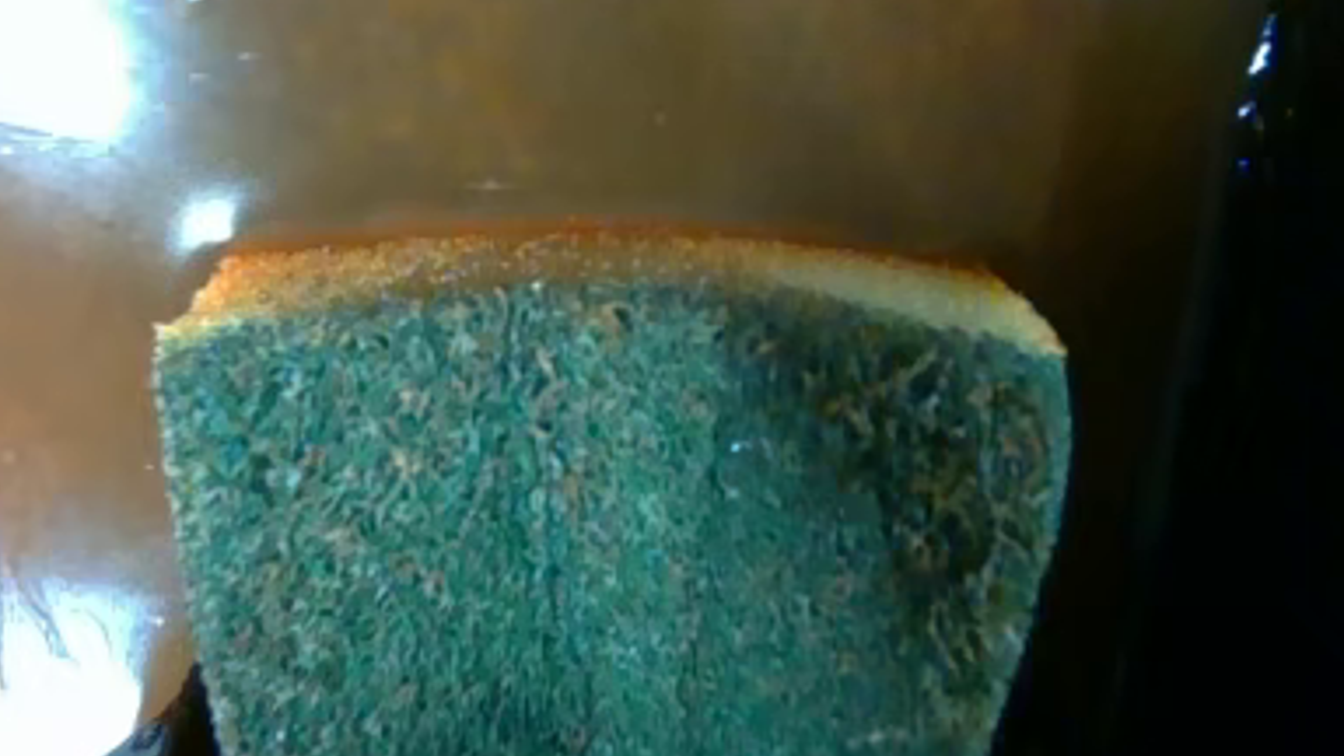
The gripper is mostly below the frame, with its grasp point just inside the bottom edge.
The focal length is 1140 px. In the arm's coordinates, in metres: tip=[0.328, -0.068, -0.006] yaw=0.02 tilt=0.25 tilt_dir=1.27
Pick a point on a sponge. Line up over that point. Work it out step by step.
Sponge: at (614, 624)
Going straight down, the gripper lands at: (605, 744)
Gap right in the image ≈ 0.000 m
Gap up in the image ≈ 0.015 m
Image right, in the arm's axes = (cos(yaw), sin(yaw)) = (cos(0.02), sin(0.02)) = (1.000, 0.020)
Image up, in the arm's axes = (-sin(yaw), cos(yaw)) = (-0.020, 1.000)
Move = gap right * image right + gap up * image up = 0.000 * (1.000, 0.020) + 0.015 * (-0.020, 1.000) = (0.000, 0.015) m
Goal = tip + move = (0.328, -0.068) + (0.000, 0.015) = (0.328, -0.053) m
Distance to move = sqrt(0.000^2 + 0.015^2) = 0.015 m
Lined up before moving (within 0.02 m)? 0.015 < 0.02, so yes
